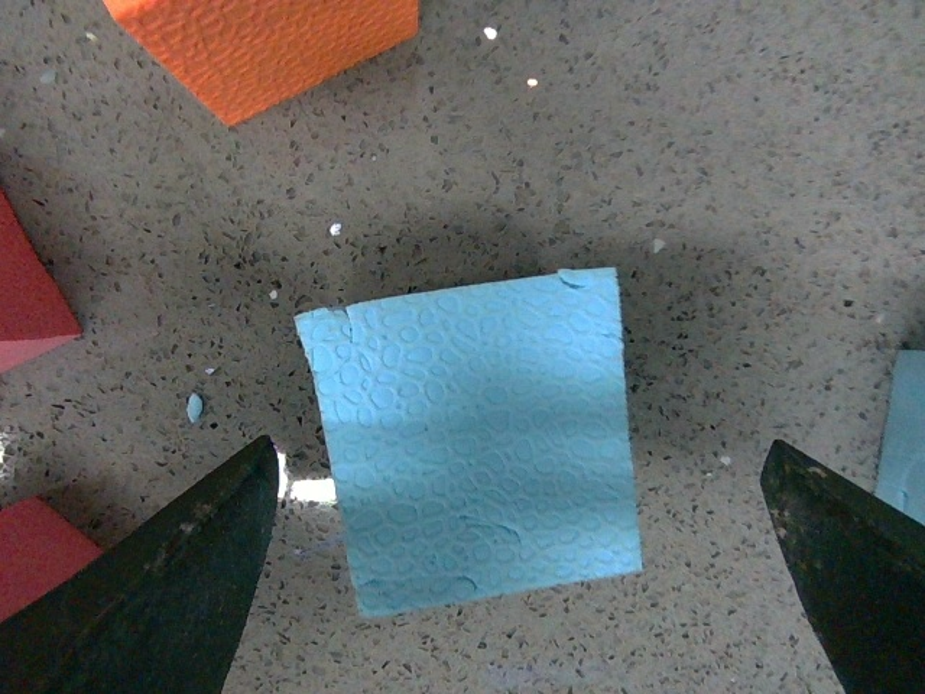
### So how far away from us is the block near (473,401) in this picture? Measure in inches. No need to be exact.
4 inches

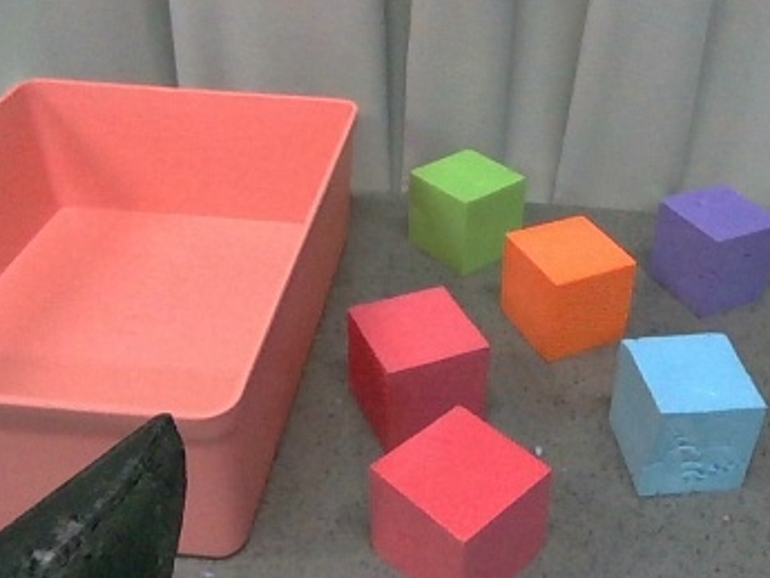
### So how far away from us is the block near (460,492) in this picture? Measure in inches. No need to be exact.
15 inches

